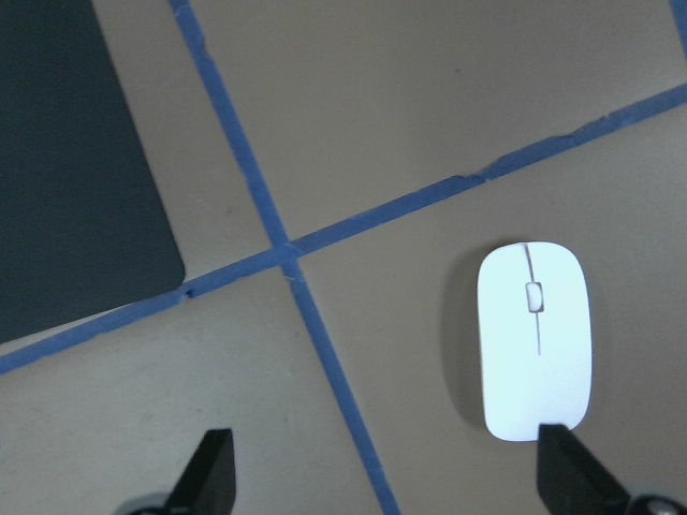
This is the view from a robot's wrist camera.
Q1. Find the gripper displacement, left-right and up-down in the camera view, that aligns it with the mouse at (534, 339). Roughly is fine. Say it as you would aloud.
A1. eighty-five millimetres right, seven millimetres up

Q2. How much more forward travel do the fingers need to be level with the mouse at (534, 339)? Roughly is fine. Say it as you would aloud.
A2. ninety-eight millimetres

